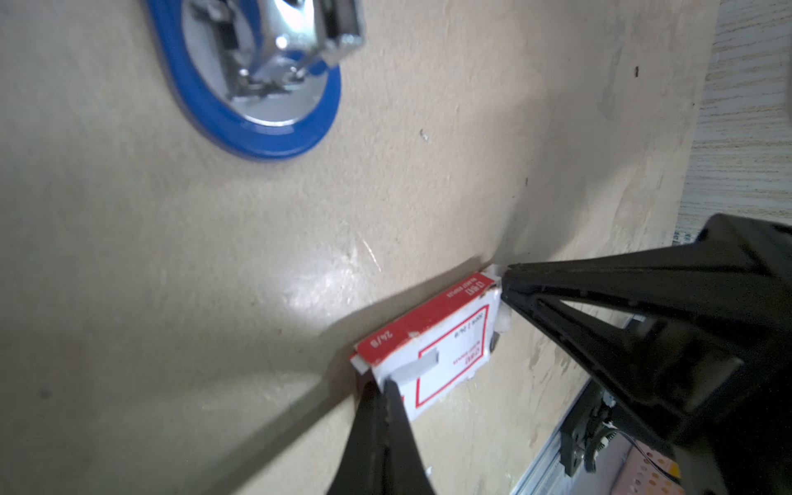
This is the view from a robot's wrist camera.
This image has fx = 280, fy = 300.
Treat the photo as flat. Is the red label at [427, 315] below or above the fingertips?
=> above
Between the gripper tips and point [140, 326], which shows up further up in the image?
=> point [140, 326]
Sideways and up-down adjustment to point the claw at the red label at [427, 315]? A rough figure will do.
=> 2cm right, 2cm up
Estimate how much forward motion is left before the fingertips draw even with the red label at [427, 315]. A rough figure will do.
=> 2cm
